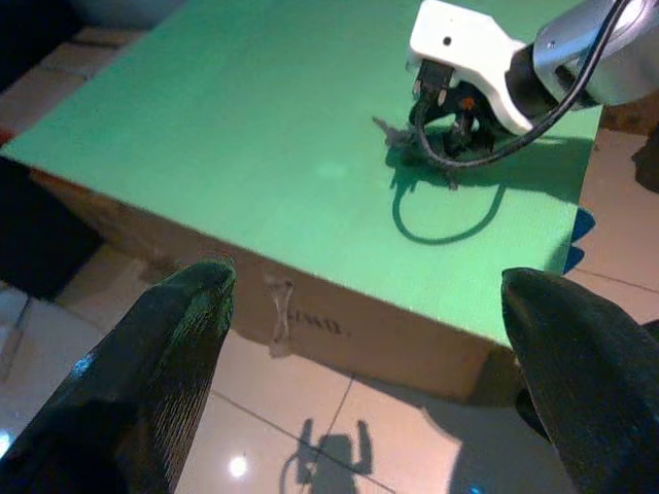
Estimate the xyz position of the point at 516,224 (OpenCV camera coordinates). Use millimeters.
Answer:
(139, -22, 324)

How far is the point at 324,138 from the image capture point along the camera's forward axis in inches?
16.28

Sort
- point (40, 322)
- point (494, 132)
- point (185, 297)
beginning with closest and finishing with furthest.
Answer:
point (185, 297)
point (494, 132)
point (40, 322)

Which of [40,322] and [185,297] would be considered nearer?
[185,297]

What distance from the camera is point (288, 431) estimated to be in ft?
2.61

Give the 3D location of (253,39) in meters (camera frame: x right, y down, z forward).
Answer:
(-0.109, -0.280, 0.542)

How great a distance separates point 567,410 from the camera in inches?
2.86

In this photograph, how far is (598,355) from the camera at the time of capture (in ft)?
0.21

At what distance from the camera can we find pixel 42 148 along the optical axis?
470mm

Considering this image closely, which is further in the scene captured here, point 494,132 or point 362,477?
point 362,477

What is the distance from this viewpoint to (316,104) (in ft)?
1.46

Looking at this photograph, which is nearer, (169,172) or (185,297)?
(185,297)

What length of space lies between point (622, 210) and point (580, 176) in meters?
0.72

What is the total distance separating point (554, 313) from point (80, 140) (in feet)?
1.75

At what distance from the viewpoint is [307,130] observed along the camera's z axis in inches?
16.70

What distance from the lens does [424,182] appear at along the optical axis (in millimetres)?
362

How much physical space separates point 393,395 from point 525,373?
2.483ft

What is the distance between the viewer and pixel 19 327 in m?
0.99

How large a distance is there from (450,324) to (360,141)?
0.657 feet

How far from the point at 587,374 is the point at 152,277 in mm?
1069

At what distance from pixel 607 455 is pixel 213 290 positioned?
0.07 m

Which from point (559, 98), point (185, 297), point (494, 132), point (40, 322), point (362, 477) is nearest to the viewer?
point (185, 297)

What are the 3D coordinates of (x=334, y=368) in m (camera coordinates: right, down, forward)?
(-0.006, 0.234, 0.840)
